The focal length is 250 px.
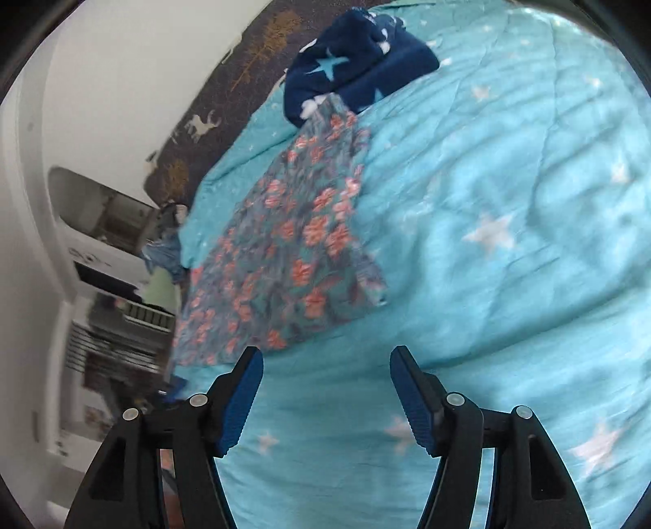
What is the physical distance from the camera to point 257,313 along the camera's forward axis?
24.7 centimetres

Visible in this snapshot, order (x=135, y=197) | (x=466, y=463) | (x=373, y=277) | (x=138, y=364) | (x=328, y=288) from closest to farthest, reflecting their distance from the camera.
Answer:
(x=466, y=463) → (x=373, y=277) → (x=328, y=288) → (x=135, y=197) → (x=138, y=364)

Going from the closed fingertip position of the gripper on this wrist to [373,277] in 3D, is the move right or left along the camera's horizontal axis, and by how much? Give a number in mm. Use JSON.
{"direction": "right", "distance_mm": 25}

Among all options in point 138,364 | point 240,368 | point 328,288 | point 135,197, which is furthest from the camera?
point 138,364

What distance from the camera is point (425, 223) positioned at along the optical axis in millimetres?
139

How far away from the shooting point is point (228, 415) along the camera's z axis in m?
0.070

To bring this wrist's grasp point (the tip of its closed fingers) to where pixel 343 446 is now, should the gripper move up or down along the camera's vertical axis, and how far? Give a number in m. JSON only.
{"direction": "down", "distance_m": 0.055}

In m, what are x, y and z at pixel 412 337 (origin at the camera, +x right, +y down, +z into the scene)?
(0.044, 0.026, 0.124)

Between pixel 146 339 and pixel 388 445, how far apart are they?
4360 mm

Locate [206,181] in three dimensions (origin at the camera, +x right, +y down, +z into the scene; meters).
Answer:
(-0.551, -0.485, 0.986)

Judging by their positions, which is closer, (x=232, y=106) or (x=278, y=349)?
(x=278, y=349)

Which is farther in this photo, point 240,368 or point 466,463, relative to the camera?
point 240,368

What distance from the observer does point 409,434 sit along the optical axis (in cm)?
10.4

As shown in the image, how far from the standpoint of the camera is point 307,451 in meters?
0.140

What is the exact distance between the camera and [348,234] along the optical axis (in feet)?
0.585

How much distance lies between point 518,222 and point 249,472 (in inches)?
10.62

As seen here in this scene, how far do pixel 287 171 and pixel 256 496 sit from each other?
1.246ft

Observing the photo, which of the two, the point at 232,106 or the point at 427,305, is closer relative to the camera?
the point at 427,305

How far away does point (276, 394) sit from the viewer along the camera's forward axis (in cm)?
18.1

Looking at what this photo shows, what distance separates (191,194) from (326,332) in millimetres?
1376

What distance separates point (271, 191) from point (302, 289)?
0.713 feet

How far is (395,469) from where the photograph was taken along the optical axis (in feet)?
0.330

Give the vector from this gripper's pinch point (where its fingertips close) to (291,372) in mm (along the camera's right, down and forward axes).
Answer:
(-28, 26, 48)

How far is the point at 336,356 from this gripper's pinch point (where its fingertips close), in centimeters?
2.3

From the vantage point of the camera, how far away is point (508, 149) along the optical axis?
0.363 ft

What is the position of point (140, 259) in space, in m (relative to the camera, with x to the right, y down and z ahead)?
(-2.254, -0.334, 2.410)

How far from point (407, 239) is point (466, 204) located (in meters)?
0.043
